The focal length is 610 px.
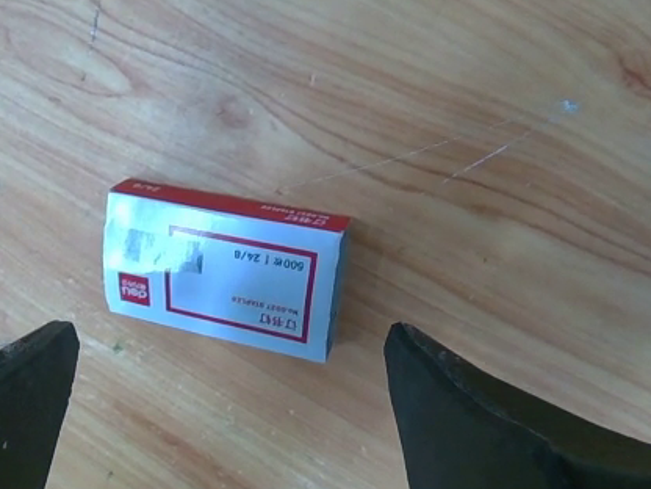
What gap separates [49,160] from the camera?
7.18 inches

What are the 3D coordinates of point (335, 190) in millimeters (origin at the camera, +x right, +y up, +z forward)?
(2, 14, 165)

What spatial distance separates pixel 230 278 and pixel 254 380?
3.9 cm

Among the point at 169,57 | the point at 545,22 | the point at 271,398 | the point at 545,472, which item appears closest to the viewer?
the point at 545,472

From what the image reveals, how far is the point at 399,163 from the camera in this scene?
0.523 feet

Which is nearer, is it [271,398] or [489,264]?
[489,264]

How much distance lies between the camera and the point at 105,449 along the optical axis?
0.696 ft

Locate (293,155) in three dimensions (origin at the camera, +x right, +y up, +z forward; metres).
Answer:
(-0.009, 0.024, 0.165)

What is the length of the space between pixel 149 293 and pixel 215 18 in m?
0.079

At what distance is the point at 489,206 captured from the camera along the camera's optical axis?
0.517ft

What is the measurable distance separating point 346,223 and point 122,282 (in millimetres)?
68

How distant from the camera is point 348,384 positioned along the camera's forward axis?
0.182 meters

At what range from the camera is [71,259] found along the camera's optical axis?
19.1cm

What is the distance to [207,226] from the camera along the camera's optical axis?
164mm

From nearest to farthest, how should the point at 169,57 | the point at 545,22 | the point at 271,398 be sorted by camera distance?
the point at 545,22 → the point at 169,57 → the point at 271,398

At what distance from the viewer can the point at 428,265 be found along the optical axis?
16.6 centimetres

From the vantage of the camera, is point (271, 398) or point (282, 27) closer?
point (282, 27)

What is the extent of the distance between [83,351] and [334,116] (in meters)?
0.118

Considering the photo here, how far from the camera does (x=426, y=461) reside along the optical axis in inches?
4.70

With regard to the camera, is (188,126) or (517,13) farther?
(188,126)

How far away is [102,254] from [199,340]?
0.136 ft

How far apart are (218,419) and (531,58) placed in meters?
0.139

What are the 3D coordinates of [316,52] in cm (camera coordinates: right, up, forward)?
(-0.2, 4.9, 15.6)
